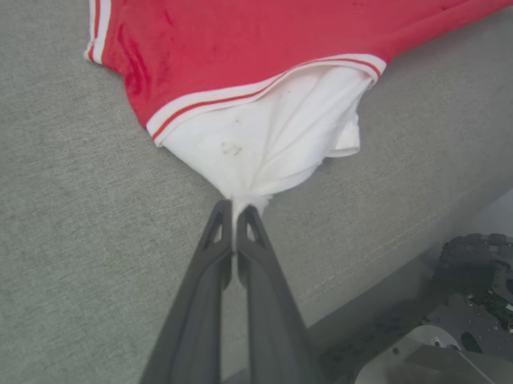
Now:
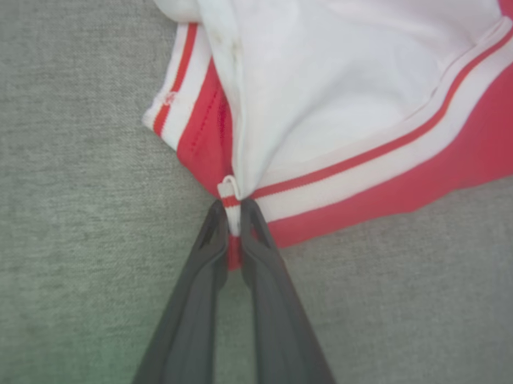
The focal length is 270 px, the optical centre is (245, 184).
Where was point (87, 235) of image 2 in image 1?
[85, 142]
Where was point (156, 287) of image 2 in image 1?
[130, 159]
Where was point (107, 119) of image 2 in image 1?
[82, 88]
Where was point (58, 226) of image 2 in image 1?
[68, 142]
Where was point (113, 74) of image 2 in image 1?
[79, 67]
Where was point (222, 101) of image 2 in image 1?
[140, 63]
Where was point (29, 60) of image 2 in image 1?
[31, 72]
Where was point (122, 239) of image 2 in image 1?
[105, 140]
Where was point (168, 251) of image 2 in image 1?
[132, 140]
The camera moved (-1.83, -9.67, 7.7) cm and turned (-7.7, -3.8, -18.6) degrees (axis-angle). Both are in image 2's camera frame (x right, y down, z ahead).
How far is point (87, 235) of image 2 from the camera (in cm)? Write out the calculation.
In image 1: (85, 142)
Lens distortion: small
With the camera's turn undone = (85, 142) rotated by (7.7, 3.8, 18.6) degrees = (129, 59)
Parallax in y = 59 - 235 = -176 px
Pixels from centre = 59 - 184 = -125 px
Depth = (focal length × move down - pixels from centre × move ahead) / parallax = (270 × (-9.67) - (-125) × 7.7) / (-176) = (-2610.9 - (-962.5)) / (-176) = -1648.4 / (-176) = 9.4 cm
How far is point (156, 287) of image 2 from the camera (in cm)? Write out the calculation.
In image 1: (130, 159)
Lens distortion: small
With the camera's turn undone = (130, 159) rotated by (7.7, 3.8, 18.6) degrees = (167, 90)
Parallax in y = 90 - 287 = -197 px
Pixels from centre = 90 - 184 = -94 px
Depth = (focal length × move down - pixels from centre × move ahead) / parallax = (270 × (-9.67) - (-94) × 7.7) / (-197) = (-2610.9 - (-723.8)) / (-197) = -1887.1 / (-197) = 9.6 cm
